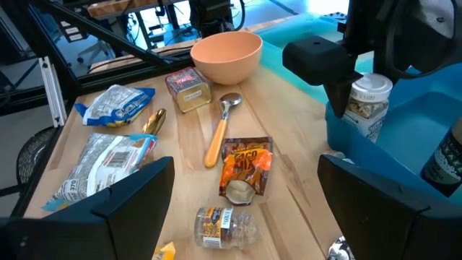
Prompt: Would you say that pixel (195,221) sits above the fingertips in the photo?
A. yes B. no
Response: B

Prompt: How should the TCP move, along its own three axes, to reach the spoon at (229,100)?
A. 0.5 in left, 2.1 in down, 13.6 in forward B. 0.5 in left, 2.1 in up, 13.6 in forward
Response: A

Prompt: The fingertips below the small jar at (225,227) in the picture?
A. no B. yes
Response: A

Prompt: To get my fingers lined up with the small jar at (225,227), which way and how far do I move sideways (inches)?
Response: 0.6 in left

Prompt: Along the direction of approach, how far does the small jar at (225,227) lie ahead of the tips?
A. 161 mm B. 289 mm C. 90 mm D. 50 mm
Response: C

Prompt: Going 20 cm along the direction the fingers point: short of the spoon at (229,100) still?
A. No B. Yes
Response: B

